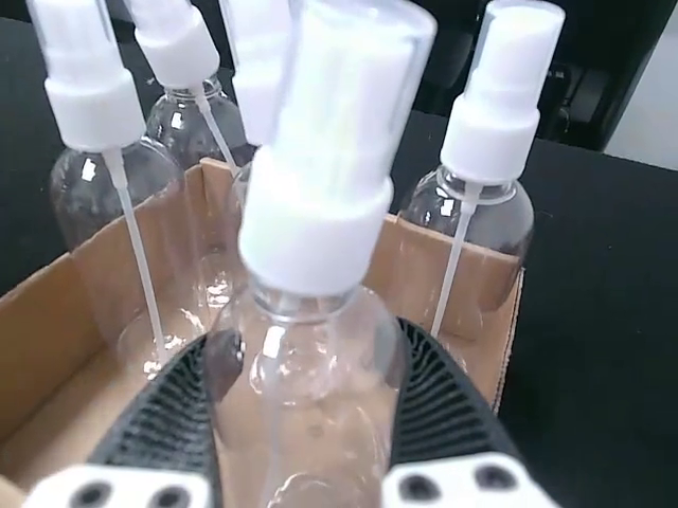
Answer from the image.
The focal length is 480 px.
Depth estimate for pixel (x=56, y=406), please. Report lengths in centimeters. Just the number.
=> 17.1
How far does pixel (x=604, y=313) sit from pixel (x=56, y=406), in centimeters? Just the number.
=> 23.0
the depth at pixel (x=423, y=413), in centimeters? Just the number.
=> 9.4
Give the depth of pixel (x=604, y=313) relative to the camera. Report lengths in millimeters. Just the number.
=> 222
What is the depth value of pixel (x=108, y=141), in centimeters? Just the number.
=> 11.9
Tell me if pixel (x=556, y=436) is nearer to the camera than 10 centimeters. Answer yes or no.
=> no
